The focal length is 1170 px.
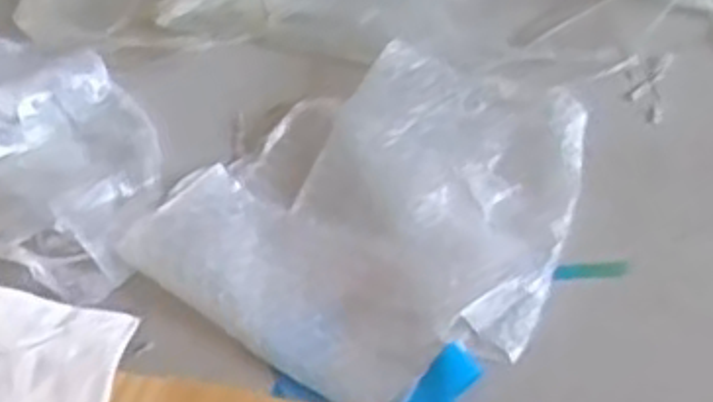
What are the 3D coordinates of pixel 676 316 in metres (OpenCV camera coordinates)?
(0.323, 0.117, 1.171)

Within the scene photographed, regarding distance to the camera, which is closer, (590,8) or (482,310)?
(482,310)

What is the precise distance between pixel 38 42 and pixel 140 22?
12.8 centimetres

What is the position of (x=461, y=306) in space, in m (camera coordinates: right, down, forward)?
(0.101, 0.102, 1.127)

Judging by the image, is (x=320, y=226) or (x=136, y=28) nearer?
(x=320, y=226)

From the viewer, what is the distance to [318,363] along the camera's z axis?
113.3 cm

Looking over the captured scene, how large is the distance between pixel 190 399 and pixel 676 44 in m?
0.865

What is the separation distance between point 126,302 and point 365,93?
0.354m

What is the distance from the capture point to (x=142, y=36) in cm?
143.7

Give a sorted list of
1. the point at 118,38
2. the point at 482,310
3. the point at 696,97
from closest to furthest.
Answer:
the point at 482,310
the point at 696,97
the point at 118,38

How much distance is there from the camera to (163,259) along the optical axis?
1.202 m

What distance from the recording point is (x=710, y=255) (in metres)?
1.186

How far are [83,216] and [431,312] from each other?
36.9cm

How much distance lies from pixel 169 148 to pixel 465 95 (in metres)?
0.352

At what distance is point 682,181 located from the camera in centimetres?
122.9

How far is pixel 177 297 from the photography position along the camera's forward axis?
47.16 inches

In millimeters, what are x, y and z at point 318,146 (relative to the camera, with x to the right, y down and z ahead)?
(-42, -61, 1300)

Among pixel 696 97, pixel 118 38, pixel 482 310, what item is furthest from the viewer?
pixel 118 38

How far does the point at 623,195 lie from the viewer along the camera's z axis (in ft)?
4.099

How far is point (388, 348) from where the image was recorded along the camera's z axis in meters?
1.143

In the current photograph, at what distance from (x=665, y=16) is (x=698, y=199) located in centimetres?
20.7

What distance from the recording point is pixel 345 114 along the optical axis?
1.315m
